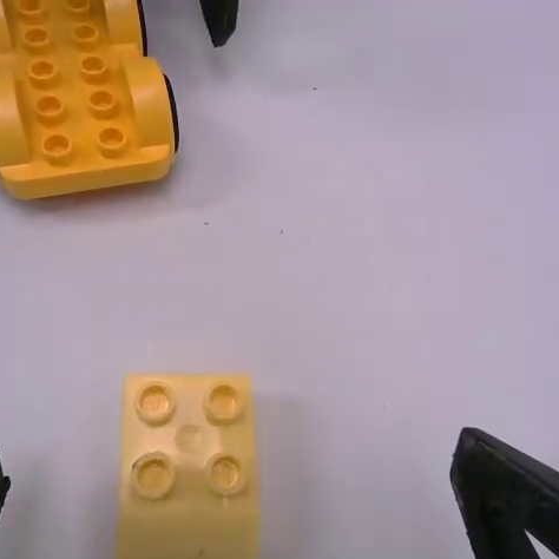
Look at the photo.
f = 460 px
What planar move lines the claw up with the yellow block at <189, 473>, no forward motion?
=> 0.3 inches to the left and 0.4 inches down
